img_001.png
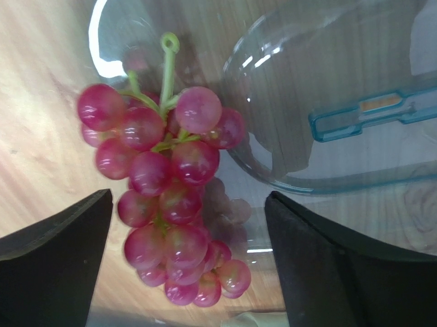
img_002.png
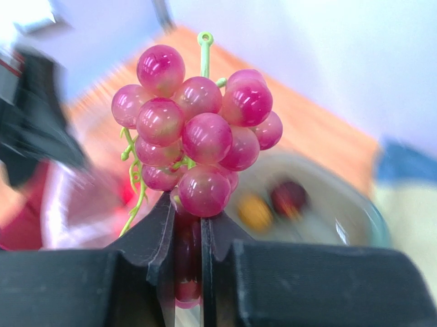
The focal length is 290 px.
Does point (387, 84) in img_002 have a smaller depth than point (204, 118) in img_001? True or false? False.
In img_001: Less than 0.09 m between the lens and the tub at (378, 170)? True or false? False.
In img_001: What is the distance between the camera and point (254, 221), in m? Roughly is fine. 0.18
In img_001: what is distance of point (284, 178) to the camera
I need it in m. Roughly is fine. 0.16
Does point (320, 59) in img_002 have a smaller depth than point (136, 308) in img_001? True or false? False.
